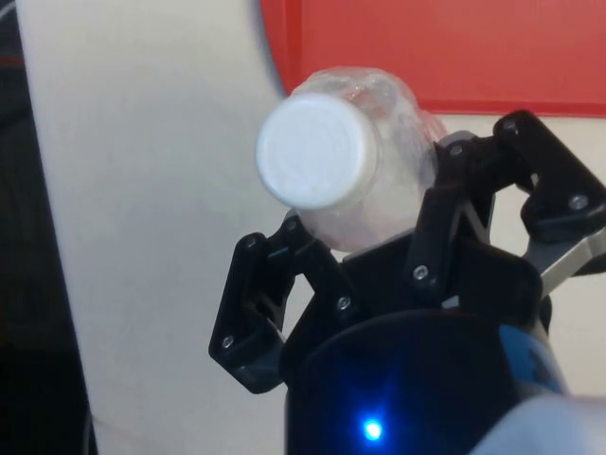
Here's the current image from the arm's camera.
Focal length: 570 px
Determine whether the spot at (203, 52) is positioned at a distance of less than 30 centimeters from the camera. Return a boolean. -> False
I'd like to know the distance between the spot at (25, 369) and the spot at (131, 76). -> 126.4 centimeters
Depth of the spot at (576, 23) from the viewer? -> 48.1 centimeters
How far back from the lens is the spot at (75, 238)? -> 57.7 centimeters
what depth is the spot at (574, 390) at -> 64.4 centimeters
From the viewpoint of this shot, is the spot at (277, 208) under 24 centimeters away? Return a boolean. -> False
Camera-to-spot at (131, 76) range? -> 50.8 centimeters
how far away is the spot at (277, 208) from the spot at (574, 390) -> 39.0 centimeters
